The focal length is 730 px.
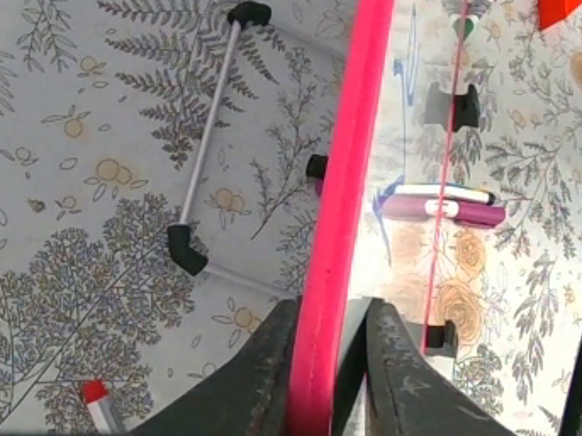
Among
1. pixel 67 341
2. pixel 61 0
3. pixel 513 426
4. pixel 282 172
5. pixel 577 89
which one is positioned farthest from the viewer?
pixel 577 89

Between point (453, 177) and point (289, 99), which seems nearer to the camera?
point (289, 99)

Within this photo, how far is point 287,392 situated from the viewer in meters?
0.10

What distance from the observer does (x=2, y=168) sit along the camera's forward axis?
32.1cm

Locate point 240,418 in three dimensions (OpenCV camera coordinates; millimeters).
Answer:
(-6, 24, 87)

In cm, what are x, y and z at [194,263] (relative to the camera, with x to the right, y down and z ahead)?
(-4.6, 2.2, 35.3)

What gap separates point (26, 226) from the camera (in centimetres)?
32.1

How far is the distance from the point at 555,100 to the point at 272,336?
1.595 feet

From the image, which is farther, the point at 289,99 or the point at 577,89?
the point at 577,89

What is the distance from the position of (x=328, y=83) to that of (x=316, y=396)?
0.35 meters

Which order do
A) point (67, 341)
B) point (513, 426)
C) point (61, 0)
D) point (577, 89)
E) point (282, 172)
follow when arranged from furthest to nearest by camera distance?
point (577, 89), point (513, 426), point (282, 172), point (61, 0), point (67, 341)

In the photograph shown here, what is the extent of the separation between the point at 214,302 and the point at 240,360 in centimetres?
25.2

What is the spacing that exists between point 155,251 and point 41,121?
3.05 inches

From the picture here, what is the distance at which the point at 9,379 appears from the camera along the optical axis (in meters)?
0.30

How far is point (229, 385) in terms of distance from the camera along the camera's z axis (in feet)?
0.32

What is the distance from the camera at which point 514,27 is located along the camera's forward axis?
1.767 ft

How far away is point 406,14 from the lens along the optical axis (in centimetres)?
13.6

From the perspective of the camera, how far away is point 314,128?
415 millimetres

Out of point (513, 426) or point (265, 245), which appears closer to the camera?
point (265, 245)

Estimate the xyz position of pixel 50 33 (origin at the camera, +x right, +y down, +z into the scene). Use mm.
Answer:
(-111, -86, 347)

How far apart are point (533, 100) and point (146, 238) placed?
32.2 centimetres

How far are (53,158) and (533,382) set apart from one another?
0.32m

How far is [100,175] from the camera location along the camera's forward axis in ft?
1.13
